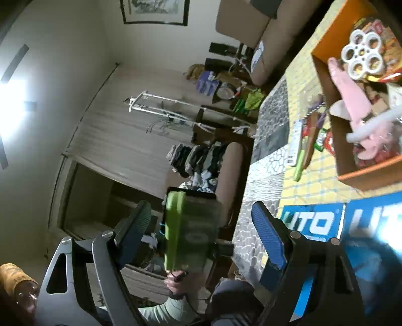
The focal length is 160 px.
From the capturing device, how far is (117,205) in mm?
3203

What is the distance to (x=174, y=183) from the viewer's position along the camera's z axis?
5.805 ft

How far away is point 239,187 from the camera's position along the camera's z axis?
1167 millimetres

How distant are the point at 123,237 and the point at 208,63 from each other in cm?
214.0

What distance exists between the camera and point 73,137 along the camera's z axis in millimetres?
1798

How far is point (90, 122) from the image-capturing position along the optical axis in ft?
6.187

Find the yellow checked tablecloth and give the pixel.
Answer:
(301, 74)

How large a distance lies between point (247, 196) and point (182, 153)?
3.248 ft

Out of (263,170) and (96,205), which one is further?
(96,205)

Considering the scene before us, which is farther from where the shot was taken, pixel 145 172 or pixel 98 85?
pixel 98 85

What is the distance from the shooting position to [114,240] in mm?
72

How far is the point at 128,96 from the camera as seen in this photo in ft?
6.744

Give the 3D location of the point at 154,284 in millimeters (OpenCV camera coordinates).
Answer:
(-607, 1627, 1515)

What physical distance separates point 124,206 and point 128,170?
1.899m

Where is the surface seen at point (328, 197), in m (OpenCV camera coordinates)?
(0.252, 0.070, 0.221)

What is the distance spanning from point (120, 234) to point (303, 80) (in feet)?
1.959

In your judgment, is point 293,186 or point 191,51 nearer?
point 293,186

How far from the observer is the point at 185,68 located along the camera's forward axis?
213.1 centimetres

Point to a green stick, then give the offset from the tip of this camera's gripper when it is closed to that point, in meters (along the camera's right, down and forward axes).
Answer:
(298, 167), offset (0.251, -0.021, 0.209)
